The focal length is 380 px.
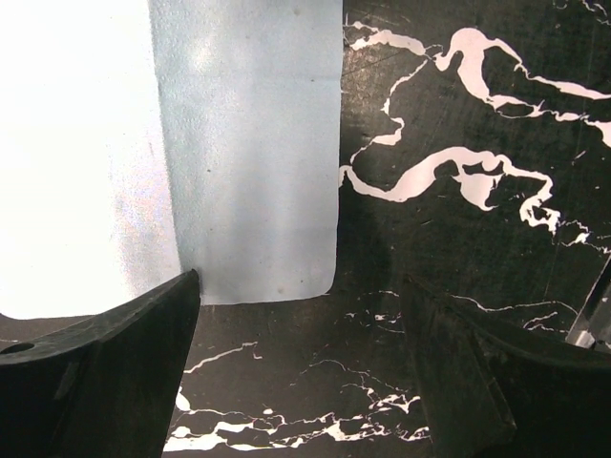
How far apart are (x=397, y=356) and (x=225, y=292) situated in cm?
8.9

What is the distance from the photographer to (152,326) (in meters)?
0.10

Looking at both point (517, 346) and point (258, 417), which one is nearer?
point (517, 346)

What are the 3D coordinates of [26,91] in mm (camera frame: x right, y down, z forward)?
(-87, -45, 118)

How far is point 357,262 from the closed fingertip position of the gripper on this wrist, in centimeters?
2.8

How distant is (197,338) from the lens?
0.16m

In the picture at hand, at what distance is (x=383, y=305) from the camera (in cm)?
16.7

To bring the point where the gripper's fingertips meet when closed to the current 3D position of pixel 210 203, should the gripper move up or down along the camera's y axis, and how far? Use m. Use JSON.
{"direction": "up", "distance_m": 0.029}

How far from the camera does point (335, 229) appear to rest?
0.491 ft

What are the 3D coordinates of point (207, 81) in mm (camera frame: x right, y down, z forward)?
(-30, -49, 123)

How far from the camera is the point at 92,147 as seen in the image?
12.7 centimetres

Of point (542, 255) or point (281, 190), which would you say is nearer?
point (281, 190)

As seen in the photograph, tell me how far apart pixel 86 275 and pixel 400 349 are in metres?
0.14

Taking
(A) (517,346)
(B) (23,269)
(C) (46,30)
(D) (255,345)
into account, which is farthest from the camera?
(D) (255,345)

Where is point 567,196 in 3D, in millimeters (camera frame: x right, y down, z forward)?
(114, -15, 157)

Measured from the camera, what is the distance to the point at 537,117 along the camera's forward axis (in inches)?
5.58

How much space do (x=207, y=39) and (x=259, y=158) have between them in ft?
0.14

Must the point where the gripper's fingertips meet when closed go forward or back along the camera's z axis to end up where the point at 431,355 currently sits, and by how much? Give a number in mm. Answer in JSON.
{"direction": "back", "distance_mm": 42}

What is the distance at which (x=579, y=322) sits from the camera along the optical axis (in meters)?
0.19

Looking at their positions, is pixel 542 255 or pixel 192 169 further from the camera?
pixel 542 255

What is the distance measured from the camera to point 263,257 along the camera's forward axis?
0.15 m

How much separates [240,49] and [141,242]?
0.08 metres

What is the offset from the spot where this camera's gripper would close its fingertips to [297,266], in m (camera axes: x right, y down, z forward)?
(0.001, -0.004, 0.005)

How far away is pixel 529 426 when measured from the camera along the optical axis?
0.06 meters

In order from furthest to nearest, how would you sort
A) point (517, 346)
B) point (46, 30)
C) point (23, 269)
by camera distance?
point (23, 269), point (46, 30), point (517, 346)

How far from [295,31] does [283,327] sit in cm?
11.6

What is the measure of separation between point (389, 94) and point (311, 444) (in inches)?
6.88
